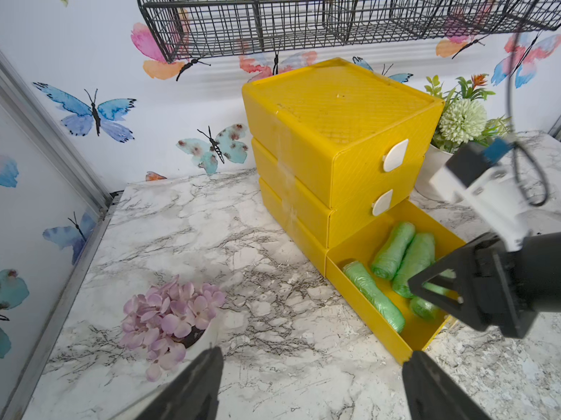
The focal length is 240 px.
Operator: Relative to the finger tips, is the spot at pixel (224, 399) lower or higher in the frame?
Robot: lower
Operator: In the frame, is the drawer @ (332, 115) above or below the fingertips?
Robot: above
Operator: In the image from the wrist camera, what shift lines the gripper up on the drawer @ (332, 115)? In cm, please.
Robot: right: 2.6 cm; up: 6.3 cm
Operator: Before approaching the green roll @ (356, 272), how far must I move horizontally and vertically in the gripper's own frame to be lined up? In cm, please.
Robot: right: 6.7 cm; down: 13.3 cm
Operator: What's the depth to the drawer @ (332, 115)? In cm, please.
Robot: 28.5 cm
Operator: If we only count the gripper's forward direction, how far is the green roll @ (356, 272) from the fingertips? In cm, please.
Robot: 22.1 cm
